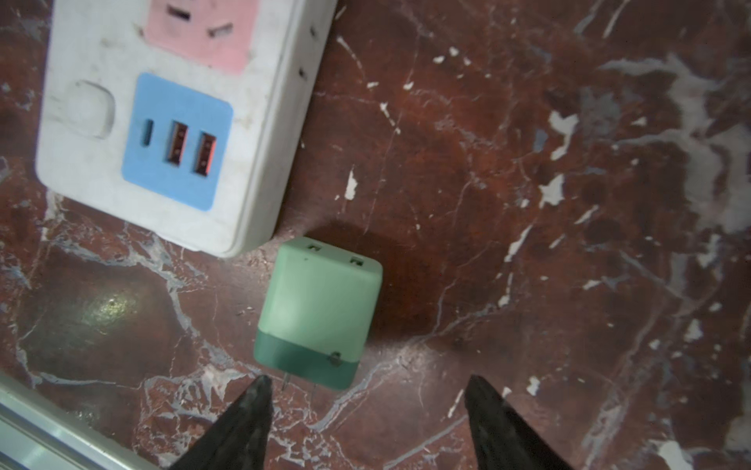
The white power strip's position minus the fingertip position, in camera axes x right, y down, z forward, units of cm: what is it?

(-6.5, -8.6, -0.7)

What is the 3D position of the plug relative to the camera, given as x, y, z in cm with axes x right, y down, z forward?

(-1.6, 2.7, 9.8)

